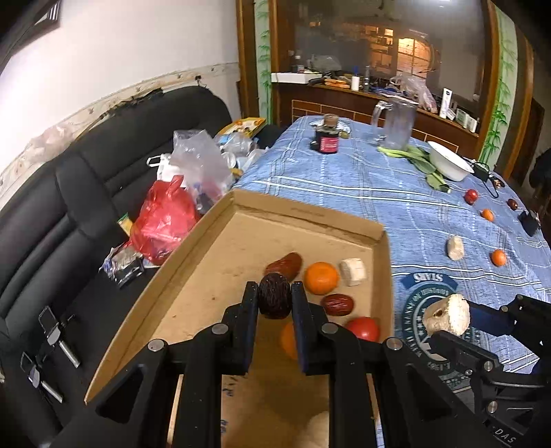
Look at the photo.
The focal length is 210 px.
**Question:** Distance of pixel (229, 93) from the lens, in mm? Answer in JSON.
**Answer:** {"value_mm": 1332}

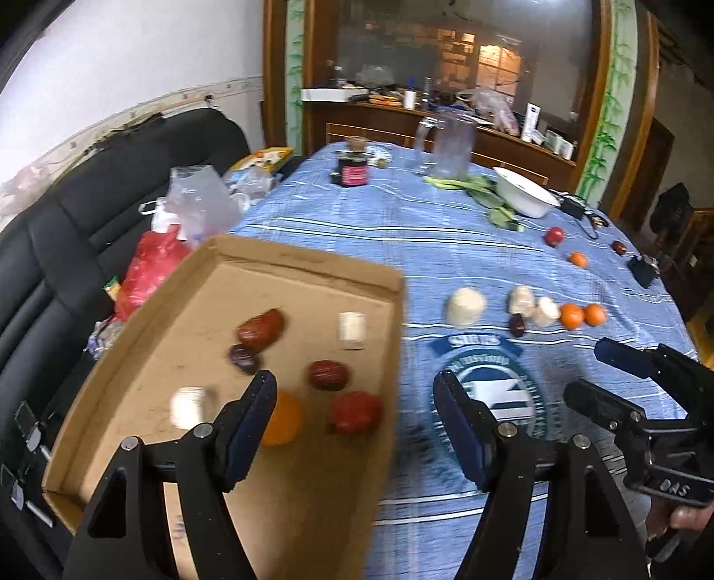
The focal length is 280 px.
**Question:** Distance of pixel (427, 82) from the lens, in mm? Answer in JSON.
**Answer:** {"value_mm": 893}

